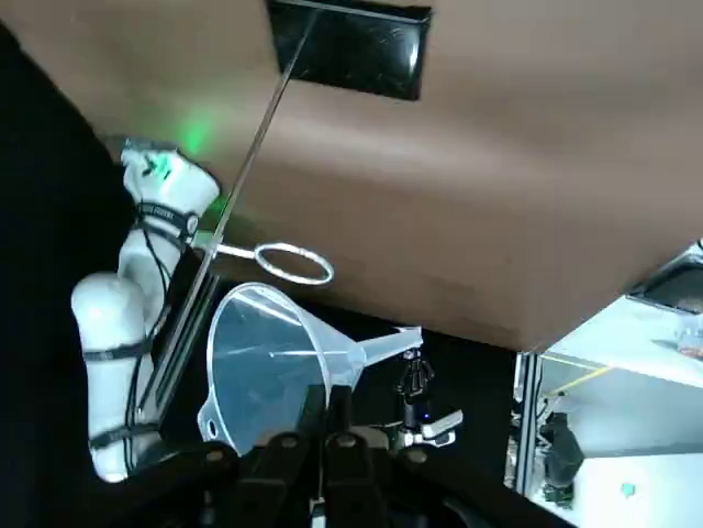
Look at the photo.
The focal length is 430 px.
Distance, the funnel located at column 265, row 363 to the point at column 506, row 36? ~0.477 metres
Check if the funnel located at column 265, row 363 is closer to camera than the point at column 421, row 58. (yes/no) yes
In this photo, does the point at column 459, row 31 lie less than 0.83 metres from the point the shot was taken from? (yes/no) yes
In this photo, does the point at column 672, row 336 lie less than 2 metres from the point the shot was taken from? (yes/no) yes
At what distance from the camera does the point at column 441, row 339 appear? ~1.473 metres
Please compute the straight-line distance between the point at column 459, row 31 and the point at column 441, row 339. ~1.116 metres
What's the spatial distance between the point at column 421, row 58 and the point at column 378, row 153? ~0.209 metres
